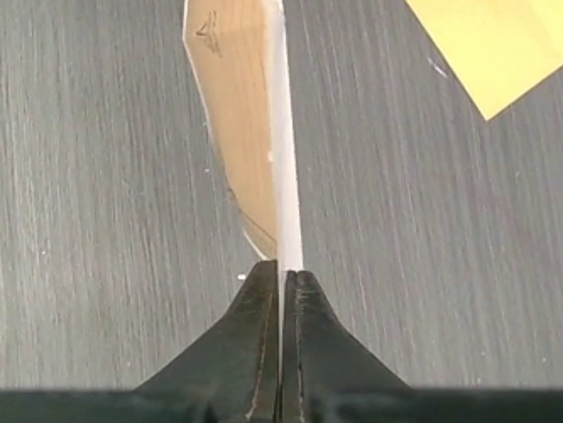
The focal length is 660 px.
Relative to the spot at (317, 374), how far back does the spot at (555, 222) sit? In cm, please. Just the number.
47
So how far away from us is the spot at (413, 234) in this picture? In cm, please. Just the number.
52
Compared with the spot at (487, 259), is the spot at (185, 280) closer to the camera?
yes
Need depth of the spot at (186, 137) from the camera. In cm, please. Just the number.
48
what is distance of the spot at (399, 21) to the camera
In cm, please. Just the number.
54
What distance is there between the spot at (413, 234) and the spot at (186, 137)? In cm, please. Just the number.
19
